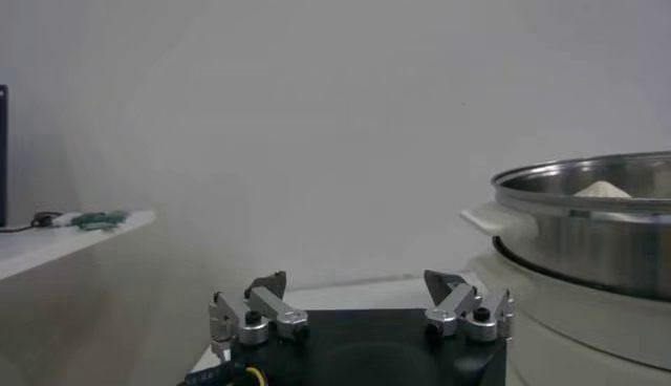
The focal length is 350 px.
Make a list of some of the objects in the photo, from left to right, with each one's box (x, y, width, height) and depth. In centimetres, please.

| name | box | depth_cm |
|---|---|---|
| stainless steel steamer pot | [461, 152, 210, 149] | 29.7 |
| white electric cooker | [471, 252, 200, 134] | 29.6 |

